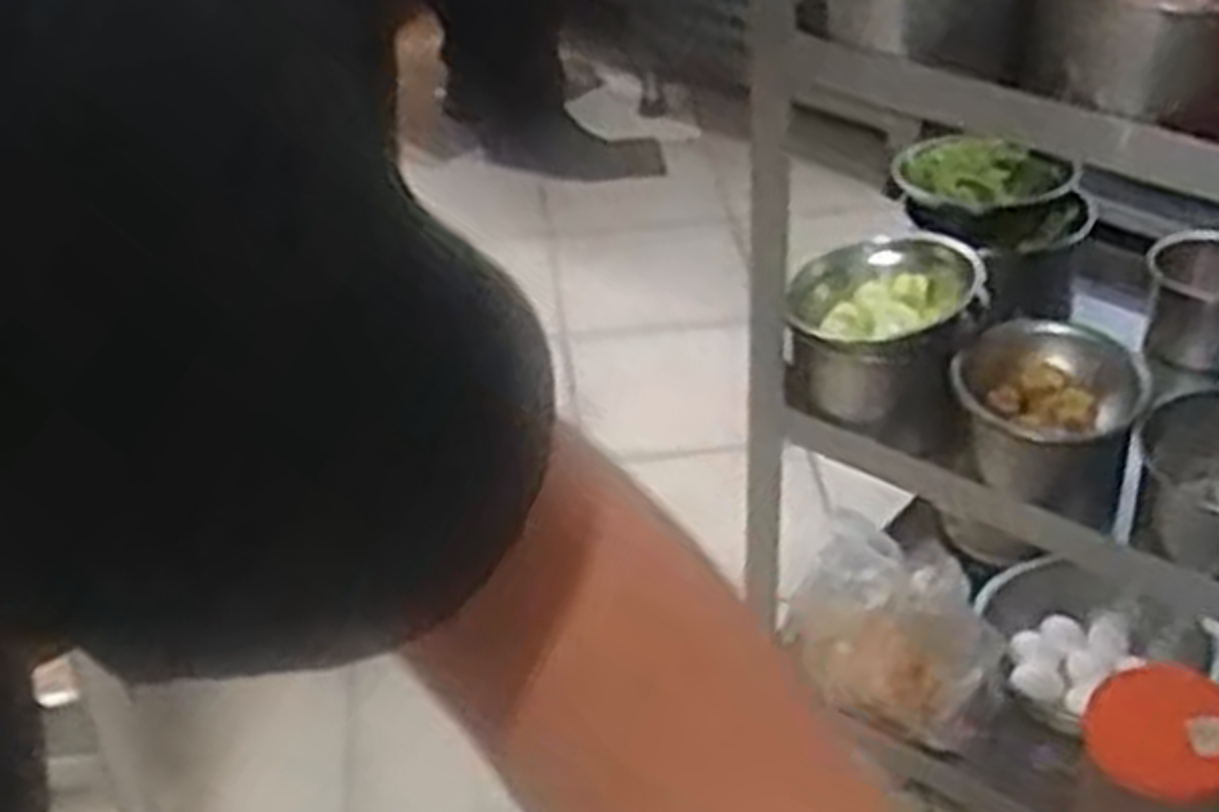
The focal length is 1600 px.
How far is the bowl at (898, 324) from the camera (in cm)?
140.5
